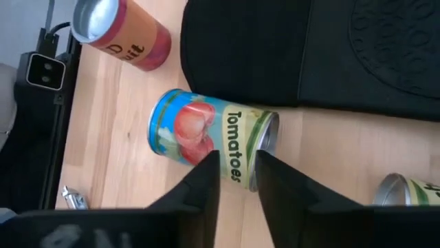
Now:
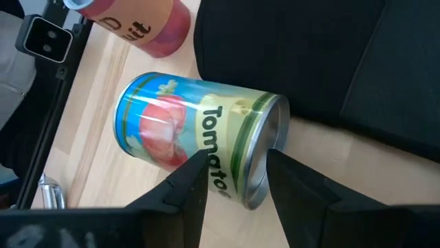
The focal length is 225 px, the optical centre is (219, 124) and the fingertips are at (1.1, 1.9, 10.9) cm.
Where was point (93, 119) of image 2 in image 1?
[99, 134]
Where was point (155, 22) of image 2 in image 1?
[146, 43]
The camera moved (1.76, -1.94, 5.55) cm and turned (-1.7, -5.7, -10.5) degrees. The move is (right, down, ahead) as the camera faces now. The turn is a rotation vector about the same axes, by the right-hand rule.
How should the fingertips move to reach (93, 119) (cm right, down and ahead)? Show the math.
In image 1: (99, 134)
Lens distortion: small
Corrected for the turn = (99, 134) rotated by (1.7, 5.7, 10.5) degrees = (127, 108)
Shift in x = 127 − 93 = 34 px
Pixels from centre = 127 − 219 = -92 px
Depth = (focal length × move right − pixels from centre × move ahead) / shift = (225 × 1.76 − (-92) × 5.55) / 34 = (396 − (-510.6)) / 34 = 906.6 / 34 = 26.7 cm
Right of the camera ≈ -15.2 cm
Down from the camera ≈ -0.6 cm
Offset = (right, down, depth) − fingertips = (-15.2, -0.6, 26.7) − (1.1, 1.9, 10.9) = (-16.3, -2.5, 15.8) cm
Between the fingers? no
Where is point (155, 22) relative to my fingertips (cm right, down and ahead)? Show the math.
In image 1: (146, 43)
Lens distortion: small
Corrected for the turn = (146, 43) rotated by (1.7, 5.7, 10.5) degrees = (185, 28)
Shift in x = 185 − 155 = 30 px
Pixels from centre = 185 − 219 = -34 px
Depth = (focal length × move right − pixels from centre × move ahead) / shift = (225 × 1.76 − (-34) × 5.55) / 30 = (396 − (-188.7)) / 30 = 584.7 / 30 = 19.5 cm
Right of the camera = (x − centre x) × depth / focal length = (155 − 219) × 19.5 / 225 = -5.5 cm
Down from the camera = (y − centre y) × depth / focal length = (22 − 124) × 19.5 / 225 = -8.8 cm
Offset = (right, down, depth) − fingertips = (-5.5, -8.8, 19.5) − (1.1, 1.9, 10.9) = (-6.6, -10.7, 8.6) cm
Between the fingers? no
